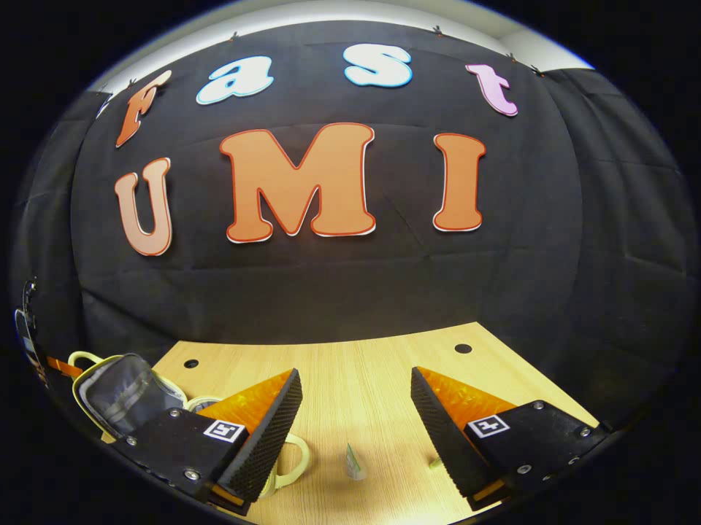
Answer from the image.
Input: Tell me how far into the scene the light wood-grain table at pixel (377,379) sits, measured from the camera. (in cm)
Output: 51.2 cm
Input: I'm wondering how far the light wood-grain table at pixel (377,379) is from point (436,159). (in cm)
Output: 64.0 cm
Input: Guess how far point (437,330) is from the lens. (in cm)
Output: 71.5 cm
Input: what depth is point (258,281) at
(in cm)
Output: 57.6 cm
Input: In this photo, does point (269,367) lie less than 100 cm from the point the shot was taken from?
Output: Yes
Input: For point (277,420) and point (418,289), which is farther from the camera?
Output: Point (418,289)
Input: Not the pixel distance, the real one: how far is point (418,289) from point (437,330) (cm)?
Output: 21.0 cm
